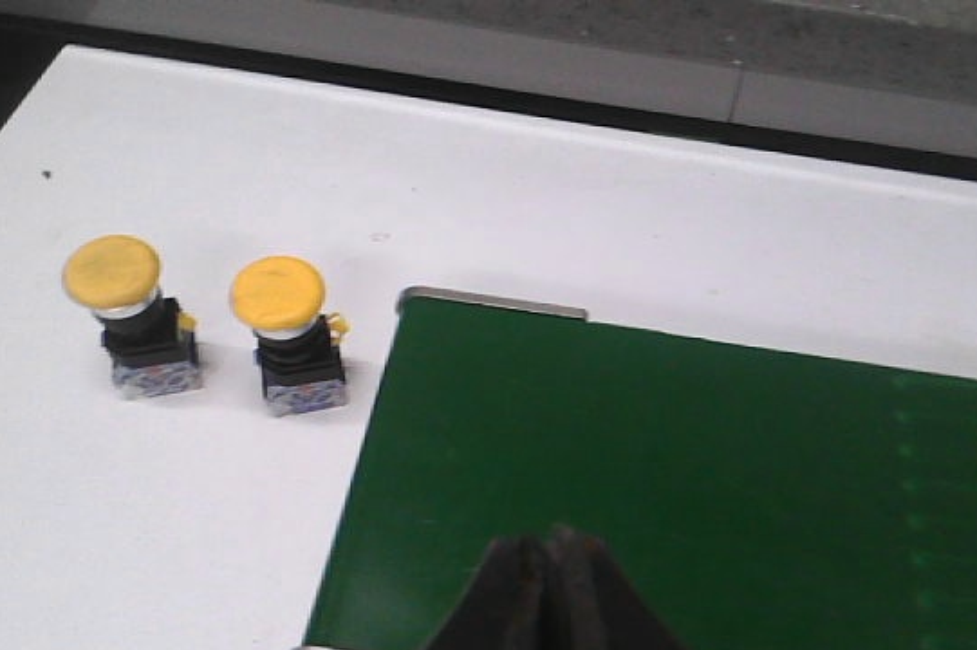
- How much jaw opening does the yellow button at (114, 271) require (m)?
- 0.036 m
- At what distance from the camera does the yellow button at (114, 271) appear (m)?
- 0.361 m
